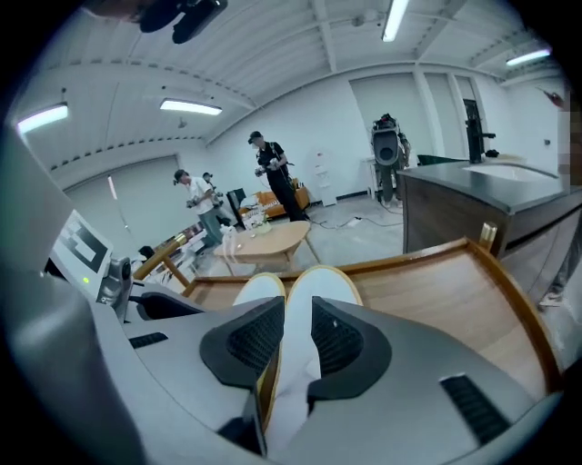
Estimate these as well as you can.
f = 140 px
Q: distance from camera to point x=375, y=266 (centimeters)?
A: 19.4 centimeters.
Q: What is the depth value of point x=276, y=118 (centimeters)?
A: 244.9 centimeters.
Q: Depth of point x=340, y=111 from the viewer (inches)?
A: 82.5 inches.
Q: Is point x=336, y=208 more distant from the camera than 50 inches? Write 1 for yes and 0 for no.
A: 1
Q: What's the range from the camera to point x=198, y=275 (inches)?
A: 69.8 inches.
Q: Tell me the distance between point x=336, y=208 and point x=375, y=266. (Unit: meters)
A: 2.478 meters.
